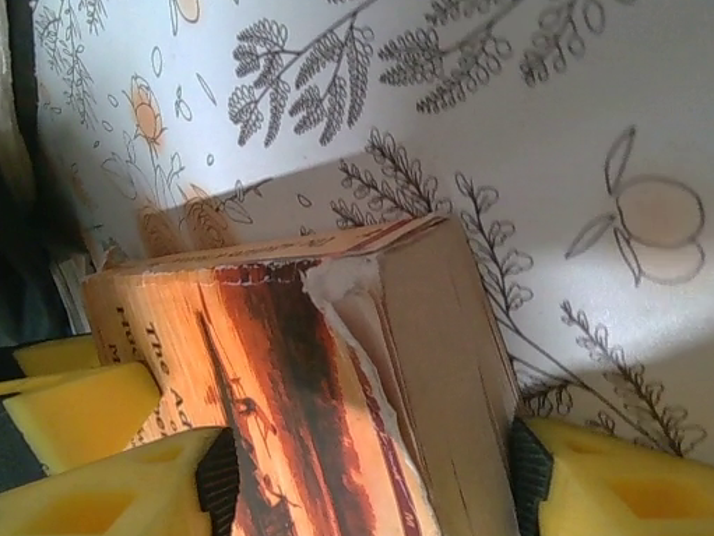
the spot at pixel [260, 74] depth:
10 cm
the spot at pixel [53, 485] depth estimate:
7 cm
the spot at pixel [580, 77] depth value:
6 cm
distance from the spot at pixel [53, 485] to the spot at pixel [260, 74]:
8 cm
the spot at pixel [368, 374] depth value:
8 cm
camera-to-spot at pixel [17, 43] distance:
20 cm
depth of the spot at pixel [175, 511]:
7 cm
